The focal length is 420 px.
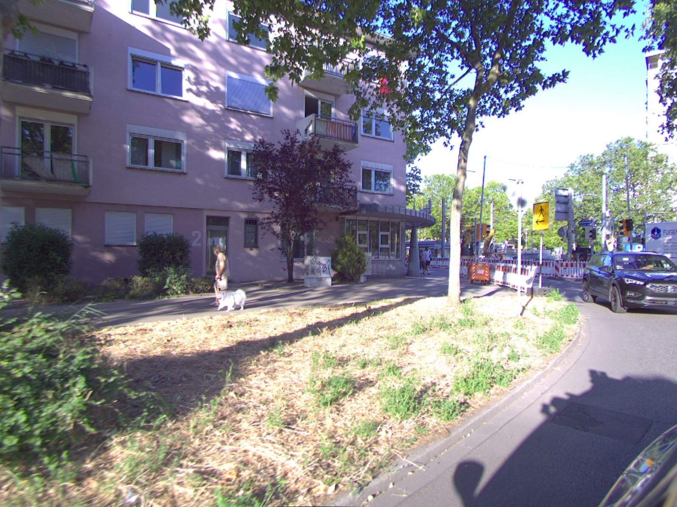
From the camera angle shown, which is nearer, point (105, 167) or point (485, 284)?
point (105, 167)

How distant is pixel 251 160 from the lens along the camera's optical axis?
1814cm

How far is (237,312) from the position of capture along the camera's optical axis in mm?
8998

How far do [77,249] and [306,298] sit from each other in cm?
848

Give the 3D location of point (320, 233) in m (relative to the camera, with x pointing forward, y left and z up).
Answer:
(19.77, 0.85, 0.92)

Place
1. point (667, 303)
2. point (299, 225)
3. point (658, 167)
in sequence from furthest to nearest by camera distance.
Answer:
point (658, 167)
point (299, 225)
point (667, 303)

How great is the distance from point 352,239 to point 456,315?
30.9 ft

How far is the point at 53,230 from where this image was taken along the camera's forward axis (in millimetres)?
13638

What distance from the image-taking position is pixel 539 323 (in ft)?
26.7

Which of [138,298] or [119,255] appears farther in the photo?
[119,255]

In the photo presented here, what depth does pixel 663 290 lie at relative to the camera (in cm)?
1070

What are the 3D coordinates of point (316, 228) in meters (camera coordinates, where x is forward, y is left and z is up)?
(16.88, 0.91, 0.97)

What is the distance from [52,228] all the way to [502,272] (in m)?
18.2

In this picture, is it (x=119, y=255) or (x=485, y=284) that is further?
(x=485, y=284)

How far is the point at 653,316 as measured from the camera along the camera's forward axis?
35.1ft

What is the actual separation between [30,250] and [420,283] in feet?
46.8

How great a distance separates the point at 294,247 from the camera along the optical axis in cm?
1660

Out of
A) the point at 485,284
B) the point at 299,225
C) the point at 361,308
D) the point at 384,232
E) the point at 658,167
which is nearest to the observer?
the point at 361,308

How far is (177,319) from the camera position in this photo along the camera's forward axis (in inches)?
316

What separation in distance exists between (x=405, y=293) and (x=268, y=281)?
5.76 m

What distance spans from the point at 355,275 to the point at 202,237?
644 cm

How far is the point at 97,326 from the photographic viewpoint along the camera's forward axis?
23.8 feet

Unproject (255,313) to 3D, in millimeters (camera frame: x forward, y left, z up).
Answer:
(8971, 1796, -1239)
